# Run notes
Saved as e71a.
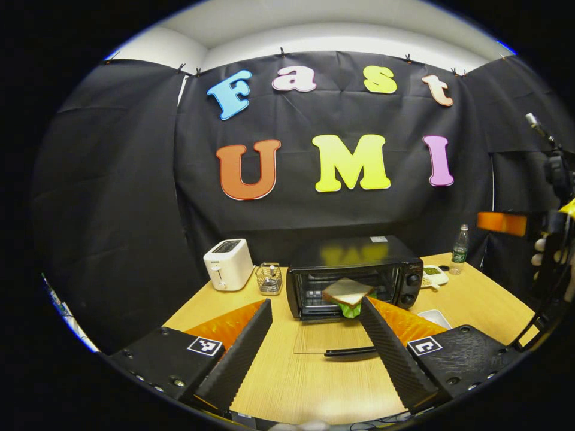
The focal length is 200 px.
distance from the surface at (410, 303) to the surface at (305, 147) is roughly 72.9 centimeters
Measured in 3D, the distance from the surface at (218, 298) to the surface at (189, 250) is 39.3 centimeters.
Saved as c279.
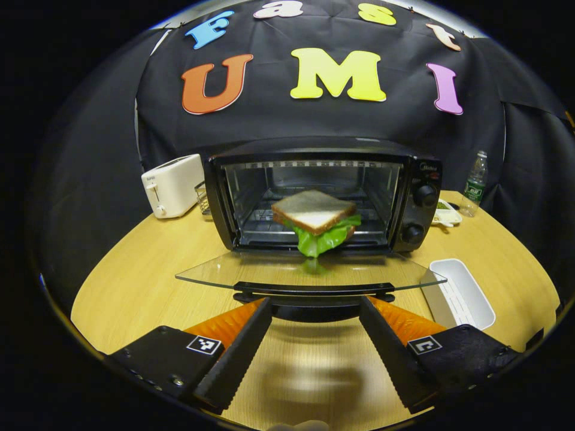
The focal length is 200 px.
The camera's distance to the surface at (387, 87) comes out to 43.3 centimeters.
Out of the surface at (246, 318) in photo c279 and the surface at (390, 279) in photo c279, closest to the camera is the surface at (246, 318) in photo c279.
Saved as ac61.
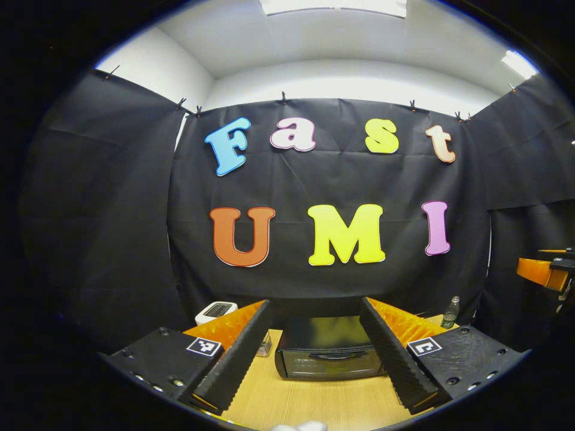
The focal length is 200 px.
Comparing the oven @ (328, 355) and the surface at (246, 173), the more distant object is the surface at (246, 173).
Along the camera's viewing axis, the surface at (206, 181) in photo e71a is 81.0 centimeters out.
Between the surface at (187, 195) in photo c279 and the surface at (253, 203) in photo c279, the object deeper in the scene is the surface at (187, 195) in photo c279.
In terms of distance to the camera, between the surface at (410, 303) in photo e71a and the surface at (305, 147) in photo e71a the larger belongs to the surface at (305, 147) in photo e71a.
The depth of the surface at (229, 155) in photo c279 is 22.9 centimeters.
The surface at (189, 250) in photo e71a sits 82.8 centimeters from the camera.
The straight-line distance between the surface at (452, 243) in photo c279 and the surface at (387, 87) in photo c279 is 58.7 centimeters.
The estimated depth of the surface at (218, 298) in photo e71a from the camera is 54.6 centimeters.
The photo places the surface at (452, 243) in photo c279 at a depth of 26.6 centimeters.
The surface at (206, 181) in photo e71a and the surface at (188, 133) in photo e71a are 30.7 centimeters apart.
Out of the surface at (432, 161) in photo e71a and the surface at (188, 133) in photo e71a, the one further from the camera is the surface at (188, 133) in photo e71a.
